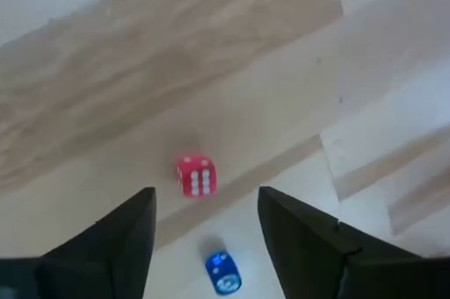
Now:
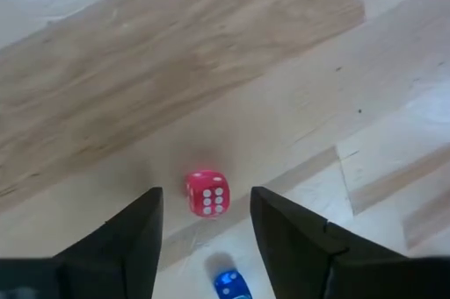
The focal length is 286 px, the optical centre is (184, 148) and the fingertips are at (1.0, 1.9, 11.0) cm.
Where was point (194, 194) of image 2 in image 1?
[183, 176]
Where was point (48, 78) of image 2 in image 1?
[49, 71]
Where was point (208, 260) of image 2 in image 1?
[200, 242]
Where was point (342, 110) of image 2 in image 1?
[324, 100]
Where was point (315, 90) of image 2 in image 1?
[297, 81]
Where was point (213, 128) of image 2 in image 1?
[201, 116]
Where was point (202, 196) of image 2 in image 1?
[190, 178]
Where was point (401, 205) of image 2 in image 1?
[385, 192]
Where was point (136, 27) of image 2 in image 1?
[129, 23]
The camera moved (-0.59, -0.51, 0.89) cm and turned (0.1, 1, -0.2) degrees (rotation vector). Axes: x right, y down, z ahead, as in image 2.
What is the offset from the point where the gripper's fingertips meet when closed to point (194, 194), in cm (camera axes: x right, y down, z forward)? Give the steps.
Match in image 1: (183, 176)
Lens distortion: small
With the camera's turn undone = (183, 176) rotated by (-0.1, -1, 0.2) degrees = (178, 176)
Disparity in y = 176 - 194 = -18 px
Pixels from centre = 176 - 148 = 28 px
Depth = (focal length * move down - pixels from centre * move ahead) / disparity = (286 * (-0.51) - 28 * 0.89) / (-18) = (-145.86 - 24.92) / (-18) = -170.78 / (-18) = 9.5 cm
Right of the camera = (x - centre x) * depth / focal length = (194 - 184) * 9.5 / 286 = 0.3 cm
Down from the camera = (y - centre y) * depth / focal length = (194 - 148) * 9.5 / 286 = 1.5 cm
Offset = (right, down, depth) - fingertips = (0.3, 1.5, 9.5) - (1.0, 1.9, 11.0) = (-0.7, -0.4, -1.5) cm
If I closed now, would that point be between the fingertips? yes
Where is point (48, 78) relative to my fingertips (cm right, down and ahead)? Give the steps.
Match in image 1: (49, 71)
Lens distortion: small
With the camera's turn undone = (49, 71) rotated by (-0.1, -1, 0.2) degrees = (43, 70)
Disparity in y = 70 - 78 = -8 px, too small to triangulate
Estimated depth ~ 9.2 cm
Right of the camera = (x - centre x) * depth / focal length = (48 - 184) * 9.2 / 286 = -4.4 cm
Down from the camera = (y - centre y) * depth / focal length = (78 - 148) * 9.2 / 286 = -2.3 cm
Offset = (right, down, depth) - fingertips = (-4.4, -2.3, 9.2) - (1.0, 1.9, 11.0) = (-5.4, -4.2, -1.8) cm
If I closed now, would that point be between the fingertips? no
